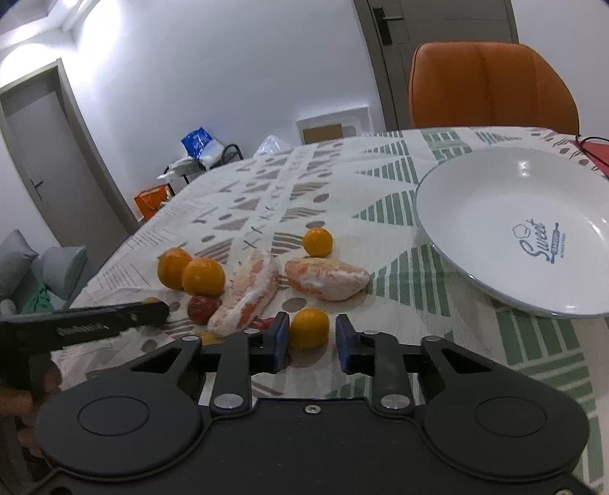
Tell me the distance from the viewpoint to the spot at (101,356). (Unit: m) I'd say 0.207 metres.
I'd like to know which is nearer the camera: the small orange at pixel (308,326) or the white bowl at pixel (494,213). The small orange is the nearer one.
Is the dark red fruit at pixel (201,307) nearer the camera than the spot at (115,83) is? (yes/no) Yes.
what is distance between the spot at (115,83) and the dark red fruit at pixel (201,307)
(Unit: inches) That's roughly 99.7 inches.
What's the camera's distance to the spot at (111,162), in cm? I'd estimate 206.6 centimetres.
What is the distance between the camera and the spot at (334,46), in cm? Around 126.1 centimetres.
